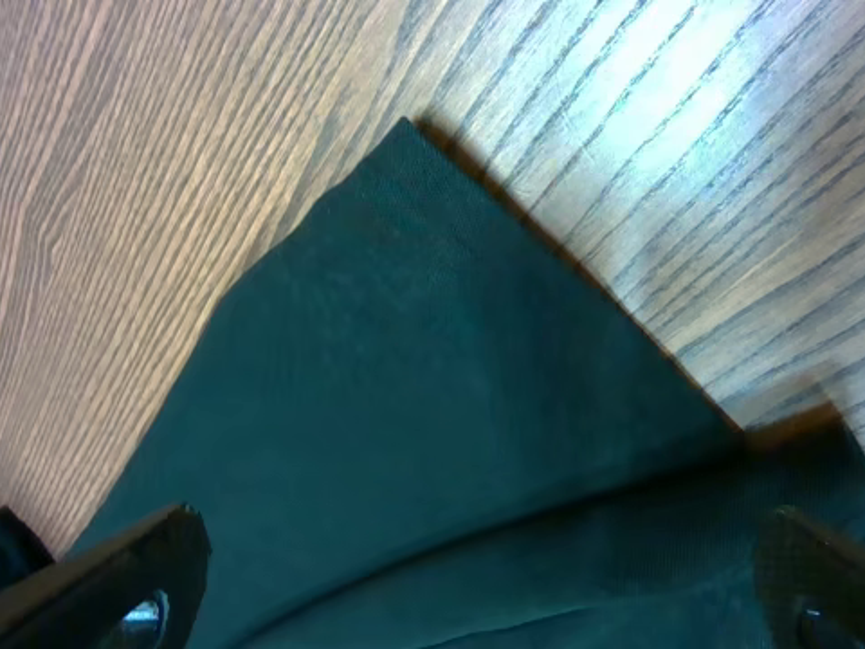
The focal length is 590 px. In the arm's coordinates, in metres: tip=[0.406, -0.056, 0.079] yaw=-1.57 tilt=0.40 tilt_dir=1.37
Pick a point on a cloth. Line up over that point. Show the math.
Cloth: pixel (413, 361)
Going straight down, the gripper lands at: (594, 351)
Gap right in the picture ≈ -0.059 m
Gap up in the picture ≈ -0.012 m
Picture right, in the arm's axes = (cos(yaw), sin(yaw)) = (cos(-1.57), sin(-1.57)) = (0.001, -1.000)
Picture up, in the arm's axes = (-sin(yaw), cos(yaw)) = (1.000, 0.001)
Move = gap right × picture right + gap up × picture up = -0.059 × (0.001, -1.000) + (-0.012) × (1.000, 0.001) = (-0.012, 0.059) m
Target = tip + move = (0.406, -0.056) + (-0.012, 0.059) = (0.394, 0.003) m
Distance to move = √((-0.012)² + 0.059²) = 0.060 m
Lined up already (within 0.02 m)? 0.060 ≥ 0.02, so no
